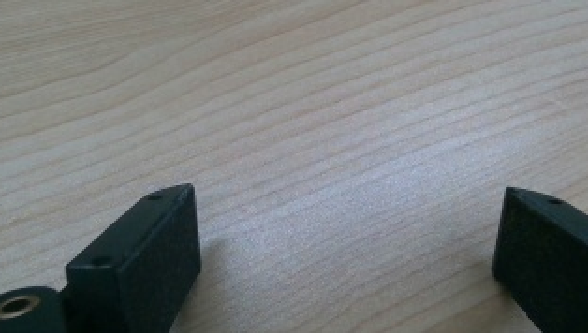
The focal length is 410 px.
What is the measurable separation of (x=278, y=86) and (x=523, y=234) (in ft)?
0.283

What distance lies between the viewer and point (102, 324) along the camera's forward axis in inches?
2.61

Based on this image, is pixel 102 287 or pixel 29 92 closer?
pixel 102 287

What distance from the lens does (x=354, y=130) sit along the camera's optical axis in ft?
0.424

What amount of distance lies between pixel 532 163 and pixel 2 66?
0.180m

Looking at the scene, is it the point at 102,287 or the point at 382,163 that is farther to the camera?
the point at 382,163

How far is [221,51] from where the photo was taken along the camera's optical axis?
14.9cm

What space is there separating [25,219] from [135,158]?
3.4 cm

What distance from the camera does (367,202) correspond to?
11.6 centimetres

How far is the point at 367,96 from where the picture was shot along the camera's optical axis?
136 mm

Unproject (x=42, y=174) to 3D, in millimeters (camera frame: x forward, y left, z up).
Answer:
(123, 75, -3)

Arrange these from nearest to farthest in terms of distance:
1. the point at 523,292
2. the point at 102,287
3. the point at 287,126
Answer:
the point at 102,287 → the point at 523,292 → the point at 287,126

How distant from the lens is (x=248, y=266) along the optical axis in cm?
10.7

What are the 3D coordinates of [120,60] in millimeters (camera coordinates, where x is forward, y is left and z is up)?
(148, 61, 37)

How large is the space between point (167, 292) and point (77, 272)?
0.024 metres

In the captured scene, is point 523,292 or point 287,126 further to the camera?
point 287,126

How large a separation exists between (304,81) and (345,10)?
0.040 m

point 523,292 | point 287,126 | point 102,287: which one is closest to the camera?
point 102,287

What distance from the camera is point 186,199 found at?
0.113 meters

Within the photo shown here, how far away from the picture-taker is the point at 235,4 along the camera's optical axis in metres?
0.162

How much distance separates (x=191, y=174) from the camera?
0.403ft

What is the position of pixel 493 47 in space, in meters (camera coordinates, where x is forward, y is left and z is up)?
(0.147, -0.073, 0.043)
